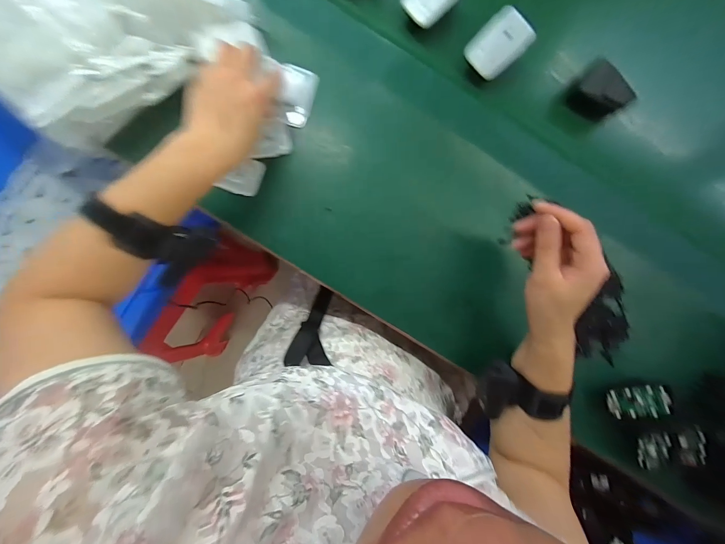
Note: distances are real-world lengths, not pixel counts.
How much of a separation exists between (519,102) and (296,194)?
319 millimetres

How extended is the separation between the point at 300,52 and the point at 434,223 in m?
0.275

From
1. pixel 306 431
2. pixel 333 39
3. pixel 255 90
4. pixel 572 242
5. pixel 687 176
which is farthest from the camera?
pixel 687 176

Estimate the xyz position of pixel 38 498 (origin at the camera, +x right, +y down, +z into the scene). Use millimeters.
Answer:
(-142, 99, 136)

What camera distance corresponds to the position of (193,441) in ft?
0.508

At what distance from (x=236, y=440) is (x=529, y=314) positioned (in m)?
0.278

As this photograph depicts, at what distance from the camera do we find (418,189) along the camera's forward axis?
42.9 centimetres

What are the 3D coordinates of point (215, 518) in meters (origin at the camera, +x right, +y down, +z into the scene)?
(-0.069, 0.116, 0.145)

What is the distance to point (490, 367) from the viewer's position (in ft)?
1.094

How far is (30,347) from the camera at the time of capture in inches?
8.87

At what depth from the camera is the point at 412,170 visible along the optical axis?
1.403 feet

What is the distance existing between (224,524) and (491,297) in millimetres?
343

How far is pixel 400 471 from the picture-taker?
21.5cm

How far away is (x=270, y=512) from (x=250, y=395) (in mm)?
63

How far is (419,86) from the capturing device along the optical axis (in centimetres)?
39.9

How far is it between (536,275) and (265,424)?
0.260 meters

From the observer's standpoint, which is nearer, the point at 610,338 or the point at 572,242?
the point at 572,242

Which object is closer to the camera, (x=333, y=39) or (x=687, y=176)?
(x=333, y=39)

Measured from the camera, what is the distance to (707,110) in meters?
0.669

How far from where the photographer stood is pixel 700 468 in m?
0.364

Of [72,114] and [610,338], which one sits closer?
[72,114]

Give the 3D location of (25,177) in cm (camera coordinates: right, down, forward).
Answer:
(-61.0, -17.2, 56.3)

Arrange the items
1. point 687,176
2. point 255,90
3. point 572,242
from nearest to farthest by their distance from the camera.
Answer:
point 572,242
point 255,90
point 687,176
